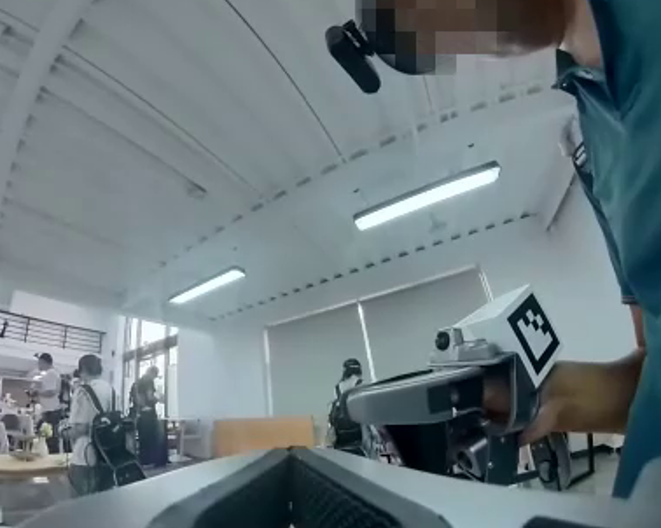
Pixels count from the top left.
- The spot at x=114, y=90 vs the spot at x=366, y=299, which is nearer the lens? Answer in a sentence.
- The spot at x=114, y=90 is the nearer one.
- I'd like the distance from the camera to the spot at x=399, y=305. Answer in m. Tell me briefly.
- Estimated at 3.60 m.
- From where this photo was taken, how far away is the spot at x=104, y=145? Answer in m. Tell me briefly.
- About 1.34 m.
